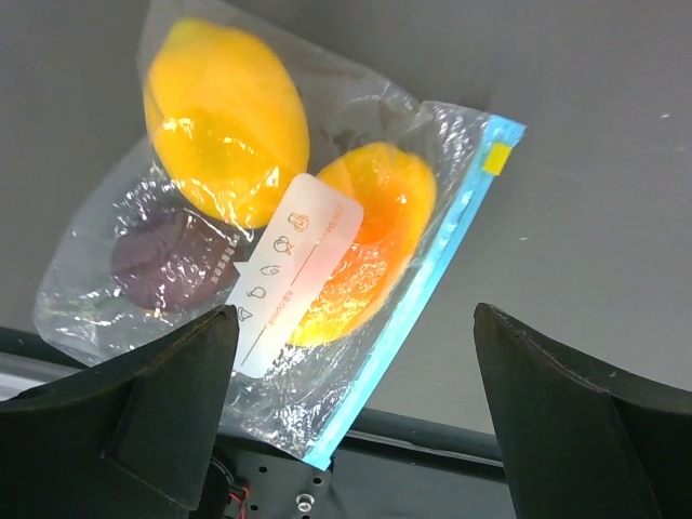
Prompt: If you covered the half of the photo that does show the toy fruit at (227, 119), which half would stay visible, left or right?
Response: Right.

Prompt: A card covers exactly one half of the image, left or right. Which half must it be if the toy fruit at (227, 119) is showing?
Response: Right.

